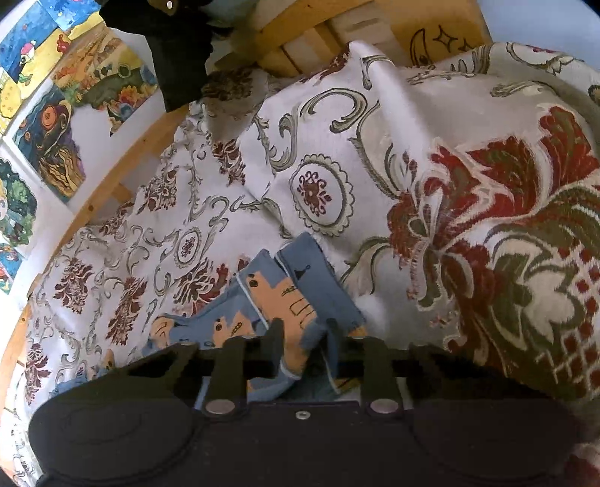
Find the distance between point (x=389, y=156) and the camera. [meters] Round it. 0.16 m
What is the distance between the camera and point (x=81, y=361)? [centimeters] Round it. 44 cm
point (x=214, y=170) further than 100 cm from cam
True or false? False
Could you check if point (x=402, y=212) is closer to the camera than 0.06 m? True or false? False
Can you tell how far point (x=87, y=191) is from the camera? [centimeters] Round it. 73 cm
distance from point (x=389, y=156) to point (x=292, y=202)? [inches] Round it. 4 in
